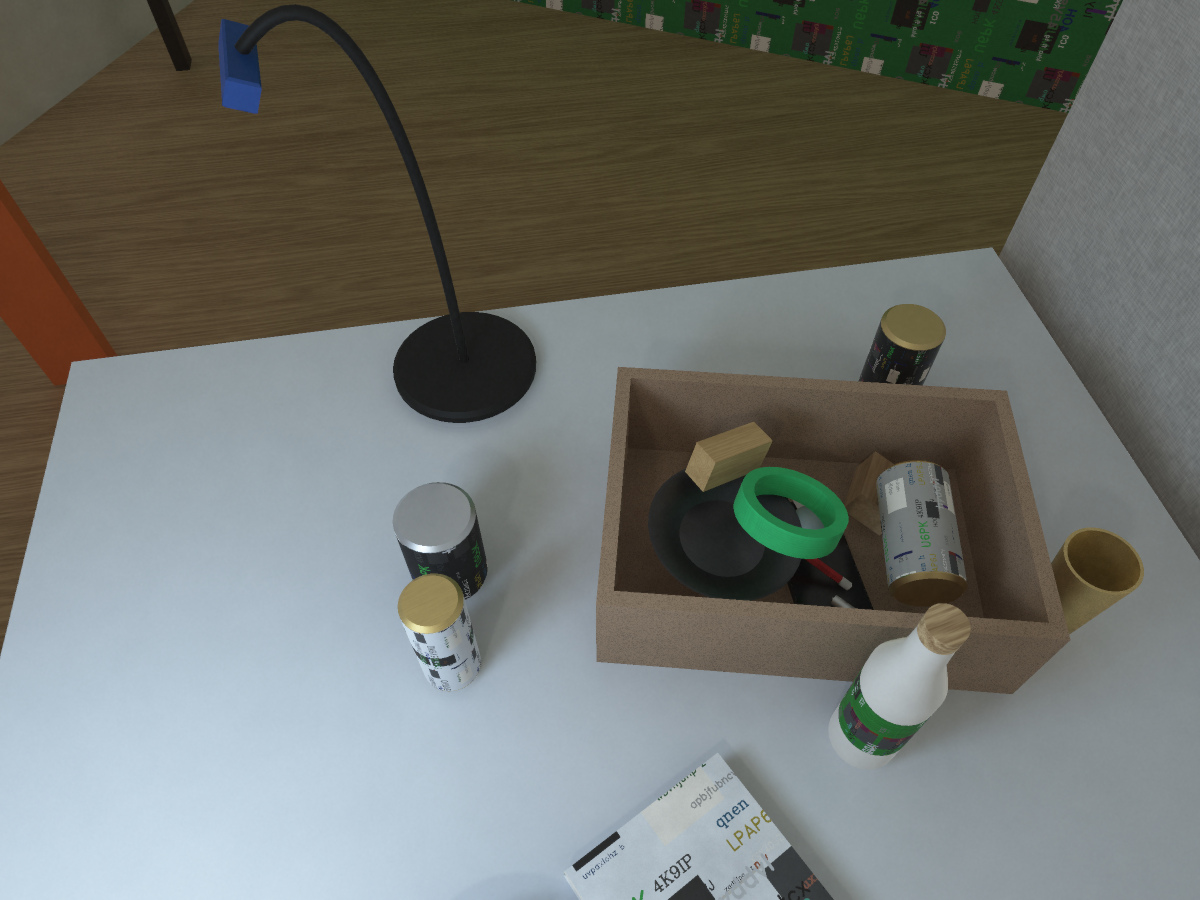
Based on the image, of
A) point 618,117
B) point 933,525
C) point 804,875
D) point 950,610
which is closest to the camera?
point 950,610

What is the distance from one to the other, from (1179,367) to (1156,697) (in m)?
0.341

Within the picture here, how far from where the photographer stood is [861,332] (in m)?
1.053

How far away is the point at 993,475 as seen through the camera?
828mm

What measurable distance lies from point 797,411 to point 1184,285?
0.410m

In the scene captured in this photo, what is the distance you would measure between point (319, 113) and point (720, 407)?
92.46 inches

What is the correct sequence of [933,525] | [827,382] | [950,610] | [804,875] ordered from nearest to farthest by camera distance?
[950,610], [804,875], [933,525], [827,382]

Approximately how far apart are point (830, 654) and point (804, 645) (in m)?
0.029

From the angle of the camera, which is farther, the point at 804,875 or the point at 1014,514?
the point at 1014,514

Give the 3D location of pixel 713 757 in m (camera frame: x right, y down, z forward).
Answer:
(0.096, 0.260, 0.730)

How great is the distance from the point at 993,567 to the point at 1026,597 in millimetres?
74

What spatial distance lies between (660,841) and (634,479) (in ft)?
1.195

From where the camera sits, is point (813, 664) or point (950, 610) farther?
point (813, 664)

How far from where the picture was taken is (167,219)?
243.2 centimetres

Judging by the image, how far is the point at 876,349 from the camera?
3.000 ft

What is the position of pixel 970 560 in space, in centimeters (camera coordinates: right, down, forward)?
(37.0, 11.0, 86.5)

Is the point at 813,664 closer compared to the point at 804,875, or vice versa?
the point at 804,875

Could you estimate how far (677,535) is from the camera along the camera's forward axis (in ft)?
2.626

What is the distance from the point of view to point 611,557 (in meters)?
0.734

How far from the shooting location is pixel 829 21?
279.5cm

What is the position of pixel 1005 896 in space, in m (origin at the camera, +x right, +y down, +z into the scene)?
(0.323, 0.356, 0.689)

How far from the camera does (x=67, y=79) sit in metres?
2.777

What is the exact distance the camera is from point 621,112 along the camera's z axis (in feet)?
8.987
